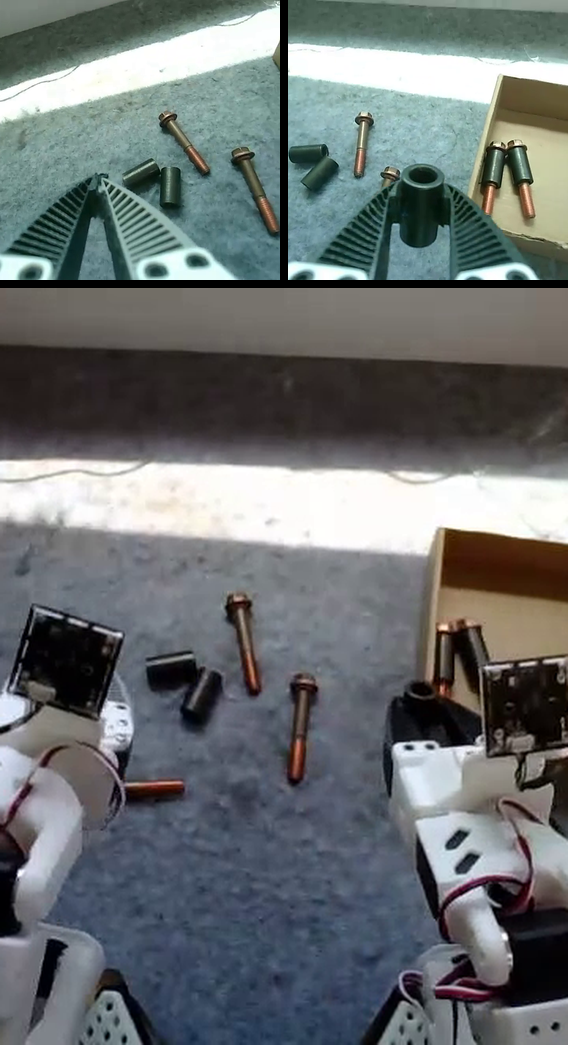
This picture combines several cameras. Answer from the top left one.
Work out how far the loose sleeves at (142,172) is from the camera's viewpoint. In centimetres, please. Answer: 24.2 centimetres.
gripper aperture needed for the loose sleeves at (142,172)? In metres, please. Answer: 0.017 metres.
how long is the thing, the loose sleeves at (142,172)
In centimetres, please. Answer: 3.5 centimetres.
